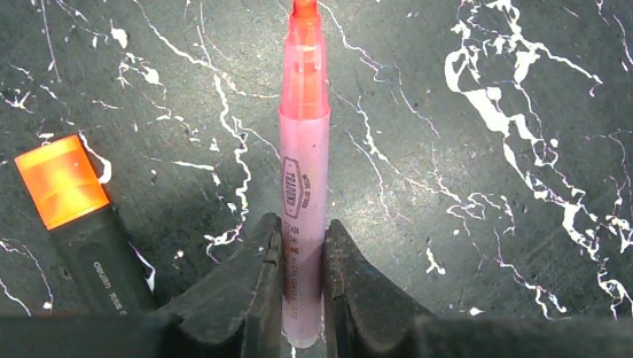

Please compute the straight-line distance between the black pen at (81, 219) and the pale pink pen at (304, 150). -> 13.8 cm
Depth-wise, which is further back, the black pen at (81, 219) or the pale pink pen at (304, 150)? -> the black pen
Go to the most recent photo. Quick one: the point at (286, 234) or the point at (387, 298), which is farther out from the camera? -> the point at (286, 234)
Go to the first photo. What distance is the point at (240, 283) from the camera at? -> 9.3 cm
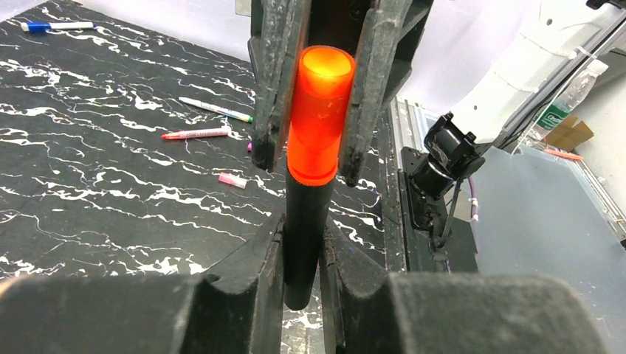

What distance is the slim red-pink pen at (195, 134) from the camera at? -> 49.3 cm
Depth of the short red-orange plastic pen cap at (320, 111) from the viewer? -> 8.2 cm
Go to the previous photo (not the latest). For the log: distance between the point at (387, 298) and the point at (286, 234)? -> 4.3 cm
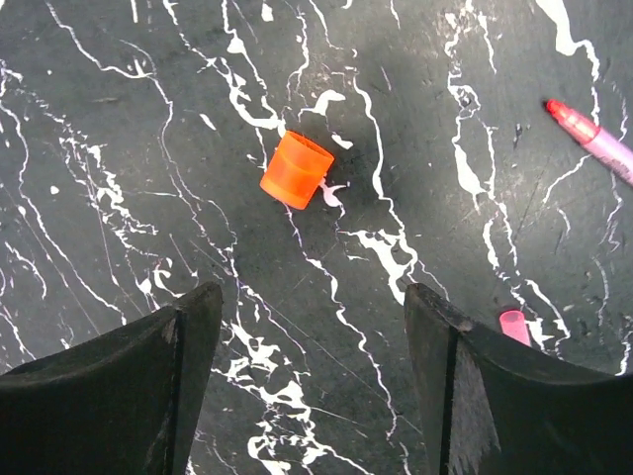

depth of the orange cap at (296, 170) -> 20.8 cm
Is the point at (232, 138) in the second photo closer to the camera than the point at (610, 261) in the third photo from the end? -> no
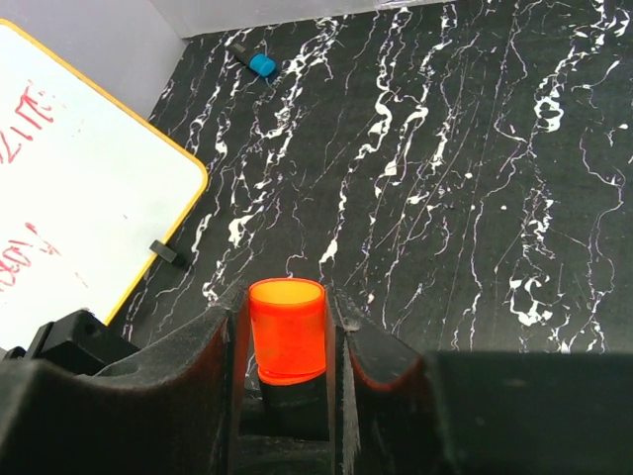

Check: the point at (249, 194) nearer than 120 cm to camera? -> yes
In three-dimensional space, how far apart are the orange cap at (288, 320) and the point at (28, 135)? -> 44.5 cm
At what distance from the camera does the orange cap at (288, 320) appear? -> 14.1 cm
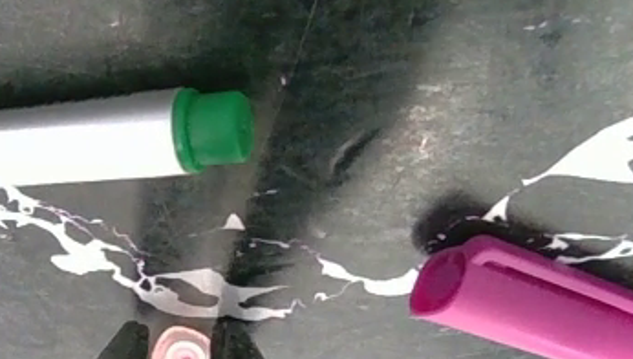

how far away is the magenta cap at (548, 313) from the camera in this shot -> 11.8 cm
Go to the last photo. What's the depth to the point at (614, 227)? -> 11.6 cm
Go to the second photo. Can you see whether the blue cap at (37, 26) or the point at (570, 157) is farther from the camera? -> the point at (570, 157)
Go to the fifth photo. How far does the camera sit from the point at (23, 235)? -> 12.9 cm
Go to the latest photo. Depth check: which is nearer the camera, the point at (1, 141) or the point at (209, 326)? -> the point at (1, 141)
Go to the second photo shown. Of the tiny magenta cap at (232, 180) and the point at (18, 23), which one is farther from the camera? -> the point at (18, 23)
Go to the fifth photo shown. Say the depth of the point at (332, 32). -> 9.4 cm
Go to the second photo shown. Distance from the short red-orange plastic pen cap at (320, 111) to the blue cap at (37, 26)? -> 70.9 cm
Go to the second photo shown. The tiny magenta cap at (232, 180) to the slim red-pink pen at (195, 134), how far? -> 10.4 cm
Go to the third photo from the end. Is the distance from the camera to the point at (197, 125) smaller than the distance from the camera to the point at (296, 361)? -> yes
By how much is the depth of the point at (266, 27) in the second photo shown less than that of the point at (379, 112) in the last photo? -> 3.0 cm
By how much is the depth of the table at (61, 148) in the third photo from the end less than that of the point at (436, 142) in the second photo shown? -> 25.4 cm
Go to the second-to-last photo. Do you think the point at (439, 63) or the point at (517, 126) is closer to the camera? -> the point at (517, 126)
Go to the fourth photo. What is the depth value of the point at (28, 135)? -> 44.6 cm
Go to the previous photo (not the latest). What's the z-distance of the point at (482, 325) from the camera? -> 35.4 cm
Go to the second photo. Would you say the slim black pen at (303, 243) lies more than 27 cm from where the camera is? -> no
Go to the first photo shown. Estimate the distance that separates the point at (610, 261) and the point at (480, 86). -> 12.2 cm
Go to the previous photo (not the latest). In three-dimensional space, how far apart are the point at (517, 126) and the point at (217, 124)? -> 38.5 cm
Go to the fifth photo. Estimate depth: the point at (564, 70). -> 9.6 cm
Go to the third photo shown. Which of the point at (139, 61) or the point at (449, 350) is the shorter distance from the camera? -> the point at (449, 350)
